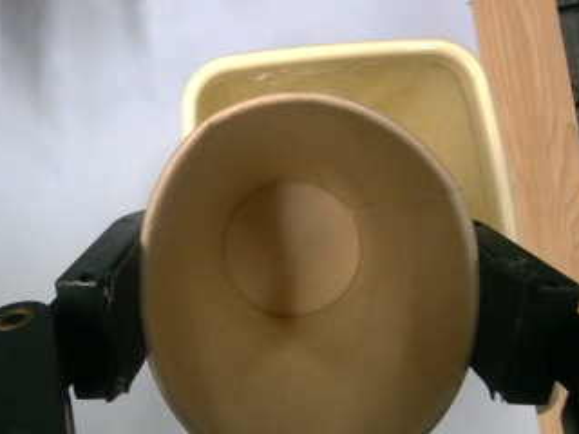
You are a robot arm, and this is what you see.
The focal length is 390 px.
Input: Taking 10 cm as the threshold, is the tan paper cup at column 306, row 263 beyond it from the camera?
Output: Yes.
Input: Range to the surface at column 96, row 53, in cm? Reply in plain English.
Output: Relative to the camera, the surface at column 96, row 53 sits at a depth of 33.5 cm.
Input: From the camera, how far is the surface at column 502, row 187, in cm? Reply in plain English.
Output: The z-distance from the camera to the surface at column 502, row 187 is 20.4 cm.
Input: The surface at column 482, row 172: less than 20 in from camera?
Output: Yes.
